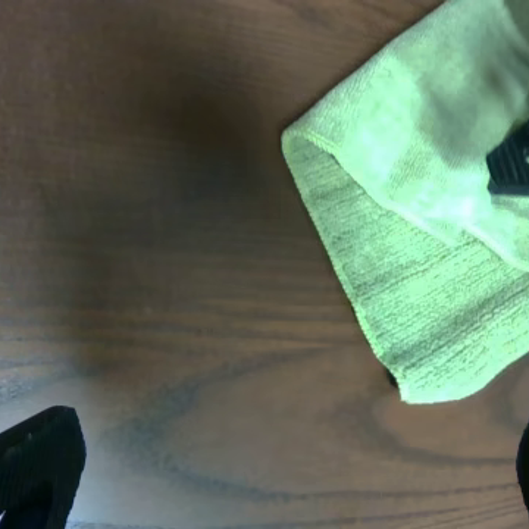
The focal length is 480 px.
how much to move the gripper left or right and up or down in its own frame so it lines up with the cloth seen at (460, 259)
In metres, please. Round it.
Move 0.10 m right and 0.05 m down.

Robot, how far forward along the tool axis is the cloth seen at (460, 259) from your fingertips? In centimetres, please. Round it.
18 cm more.

